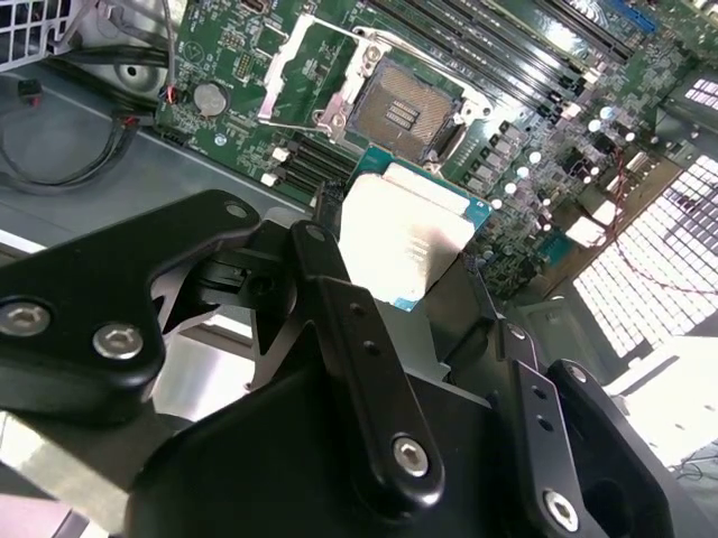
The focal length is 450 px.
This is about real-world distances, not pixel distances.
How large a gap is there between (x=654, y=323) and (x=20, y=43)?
380mm

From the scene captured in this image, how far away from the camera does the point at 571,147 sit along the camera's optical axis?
30.1 centimetres

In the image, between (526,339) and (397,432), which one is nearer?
(397,432)

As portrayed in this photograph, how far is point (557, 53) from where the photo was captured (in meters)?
0.266

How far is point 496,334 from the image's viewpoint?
122 millimetres

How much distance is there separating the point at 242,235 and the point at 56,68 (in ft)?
0.934

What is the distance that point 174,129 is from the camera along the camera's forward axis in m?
0.298

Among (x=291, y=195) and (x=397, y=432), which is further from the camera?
(x=291, y=195)

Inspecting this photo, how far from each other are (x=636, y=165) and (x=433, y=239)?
22.1 cm

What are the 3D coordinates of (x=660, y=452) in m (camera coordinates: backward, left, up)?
(-0.522, -0.360, -0.222)

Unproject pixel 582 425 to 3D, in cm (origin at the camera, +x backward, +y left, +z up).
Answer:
(-10.6, -5.4, -3.8)

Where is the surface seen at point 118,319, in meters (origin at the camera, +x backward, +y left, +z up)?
(-0.066, 0.036, -0.008)

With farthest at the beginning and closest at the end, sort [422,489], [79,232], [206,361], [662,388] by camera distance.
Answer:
[206,361], [662,388], [79,232], [422,489]

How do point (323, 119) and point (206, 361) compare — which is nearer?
point (323, 119)

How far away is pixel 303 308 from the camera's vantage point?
9.4 centimetres

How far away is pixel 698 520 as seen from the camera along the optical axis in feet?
0.274

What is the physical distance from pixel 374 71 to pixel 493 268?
0.180 m

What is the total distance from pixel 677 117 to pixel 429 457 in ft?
1.035

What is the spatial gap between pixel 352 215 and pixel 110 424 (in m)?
0.098

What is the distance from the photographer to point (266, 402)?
0.228 ft

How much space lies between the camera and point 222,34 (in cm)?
26.6

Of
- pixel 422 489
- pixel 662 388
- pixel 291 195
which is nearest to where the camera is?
pixel 422 489

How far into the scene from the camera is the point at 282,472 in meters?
0.060
